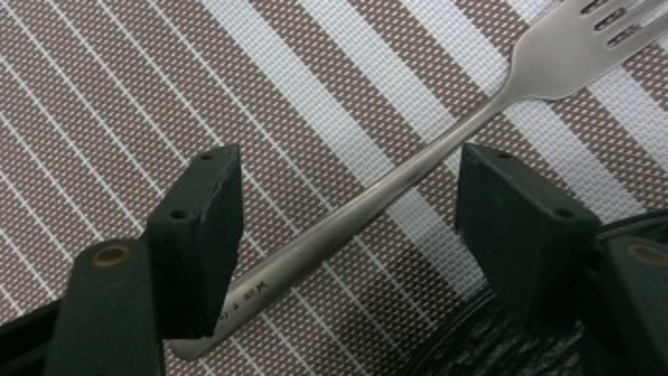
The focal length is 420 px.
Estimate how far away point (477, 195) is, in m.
0.09
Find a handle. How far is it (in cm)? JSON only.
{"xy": [275, 274], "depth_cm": 12.8}
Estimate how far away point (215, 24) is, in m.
0.13
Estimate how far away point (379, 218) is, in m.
0.13
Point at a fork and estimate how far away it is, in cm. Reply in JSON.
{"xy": [587, 33], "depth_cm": 12.0}
